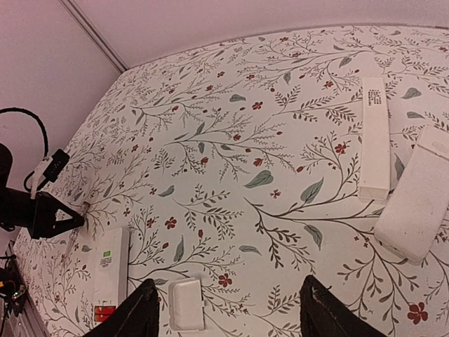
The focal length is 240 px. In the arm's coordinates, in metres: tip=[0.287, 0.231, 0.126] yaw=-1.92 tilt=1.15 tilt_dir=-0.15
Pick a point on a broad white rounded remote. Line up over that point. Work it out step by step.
Broad white rounded remote: pixel (419, 203)
Spot straight below the gripper: (287, 304)
Error right in the picture ≈ 0.132 m
Error up in the picture ≈ 0.052 m
Picture right, in the arm's axes = (cos(yaw), sin(yaw)) = (cos(-1.92), sin(-1.92)) = (-0.342, -0.940)
Picture up, in the arm's axes = (-sin(yaw), cos(yaw)) = (0.940, -0.342)
Move = error right * picture right + error up * picture up = 0.132 * (-0.342, -0.940) + 0.052 * (0.940, -0.342) = (0.004, -0.142) m
Goal = tip + move = (0.287, 0.231) + (0.004, -0.142) = (0.291, 0.089) m
Length of the move = sqrt(0.004^2 + (-0.142)^2) = 0.142 m
Lined up before moving (within 0.02 m)? 0.142 >= 0.02, so no
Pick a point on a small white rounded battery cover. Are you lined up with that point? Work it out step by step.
Small white rounded battery cover: pixel (186, 303)
Spot straight below the gripper: (287, 304)
Error right in the picture ≈ -0.102 m
Error up in the picture ≈ 0.008 m
Picture right, in the arm's axes = (cos(yaw), sin(yaw)) = (cos(-1.92), sin(-1.92)) = (-0.342, -0.940)
Picture up, in the arm's axes = (-sin(yaw), cos(yaw)) = (0.940, -0.342)
Move = error right * picture right + error up * picture up = -0.102 * (-0.342, -0.940) + 0.008 * (0.940, -0.342) = (0.042, 0.093) m
Goal = tip + move = (0.287, 0.231) + (0.042, 0.093) = (0.329, 0.324) m
Length of the move = sqrt(0.042^2 + 0.093^2) = 0.102 m
Lined up (within 0.02 m)? 0.102 >= 0.02, so no
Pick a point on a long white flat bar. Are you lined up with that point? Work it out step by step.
Long white flat bar: pixel (374, 133)
Spot straight below the gripper: (287, 304)
Error right in the picture ≈ 0.118 m
Error up in the picture ≈ 0.132 m
Picture right, in the arm's axes = (cos(yaw), sin(yaw)) = (cos(-1.92), sin(-1.92)) = (-0.342, -0.940)
Picture up, in the arm's axes = (-sin(yaw), cos(yaw)) = (0.940, -0.342)
Move = error right * picture right + error up * picture up = 0.118 * (-0.342, -0.940) + 0.132 * (0.940, -0.342) = (0.084, -0.156) m
Goal = tip + move = (0.287, 0.231) + (0.084, -0.156) = (0.371, 0.075) m
Length of the move = sqrt(0.084^2 + (-0.156)^2) = 0.177 m
Lined up (within 0.02 m)? 0.177 >= 0.02, so no
